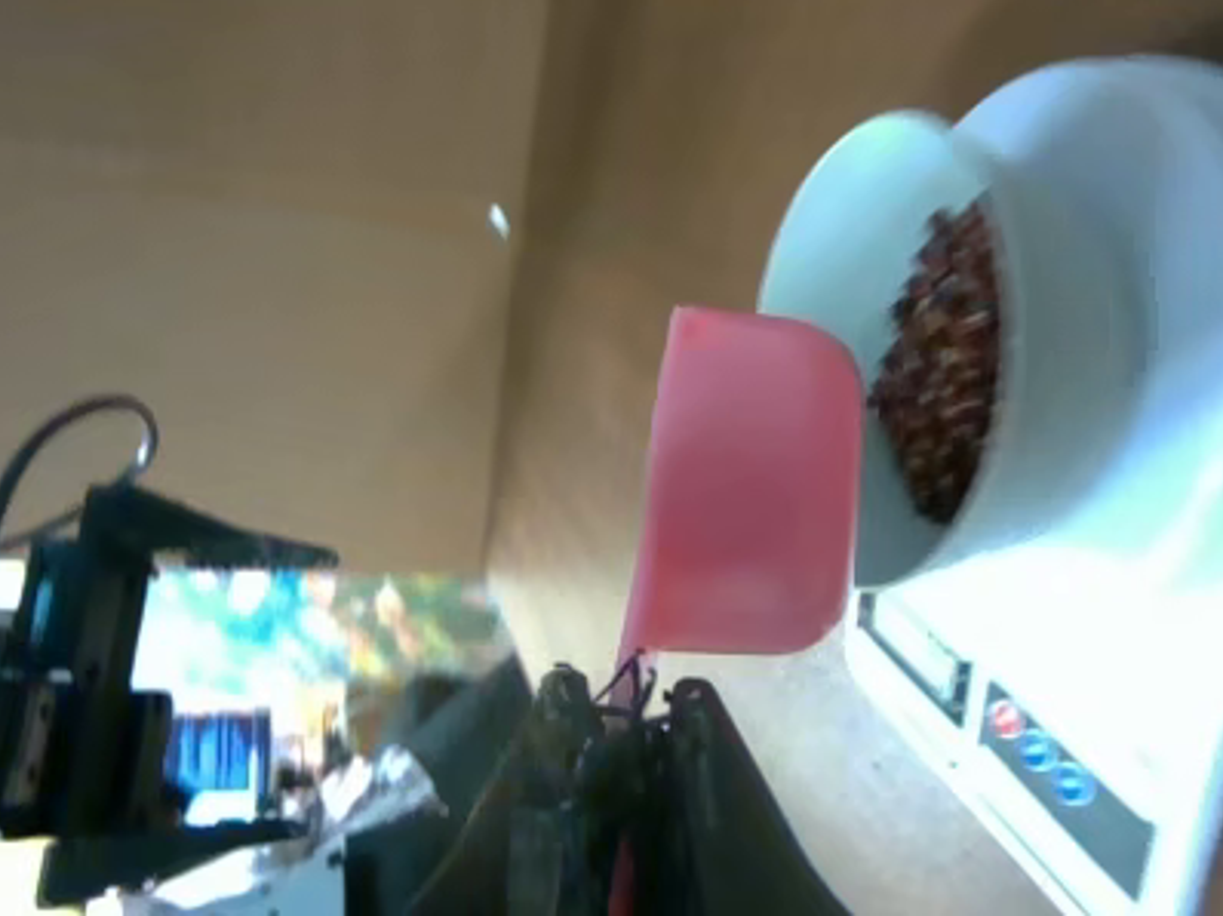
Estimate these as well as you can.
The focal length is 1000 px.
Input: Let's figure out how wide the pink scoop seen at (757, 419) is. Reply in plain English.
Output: About 0.022 meters.
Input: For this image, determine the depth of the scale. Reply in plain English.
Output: Its depth is about 0.264 meters.
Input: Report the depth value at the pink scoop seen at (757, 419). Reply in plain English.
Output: 0.106 meters from the camera.
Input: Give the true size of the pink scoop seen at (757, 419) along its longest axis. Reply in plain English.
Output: Estimated 0.036 meters.
